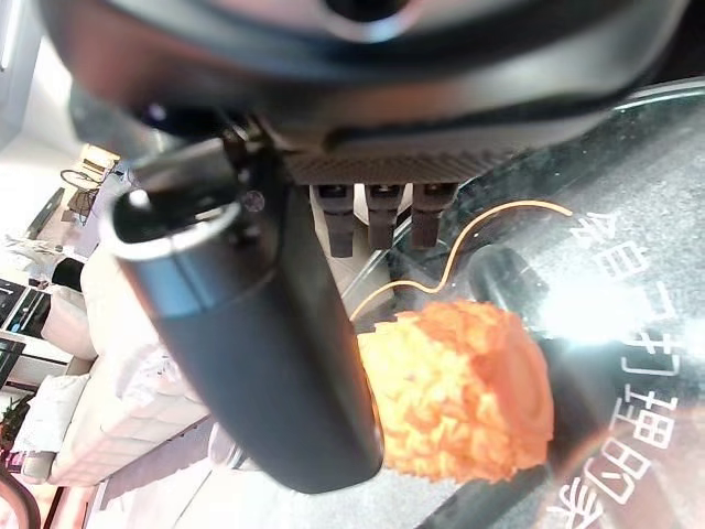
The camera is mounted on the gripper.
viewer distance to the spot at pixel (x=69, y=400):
1655 mm
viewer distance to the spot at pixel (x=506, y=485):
192 mm
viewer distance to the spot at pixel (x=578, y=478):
168 mm
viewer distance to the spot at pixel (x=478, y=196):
296 mm
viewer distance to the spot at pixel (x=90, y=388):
1566 mm
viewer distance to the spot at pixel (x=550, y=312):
209 mm
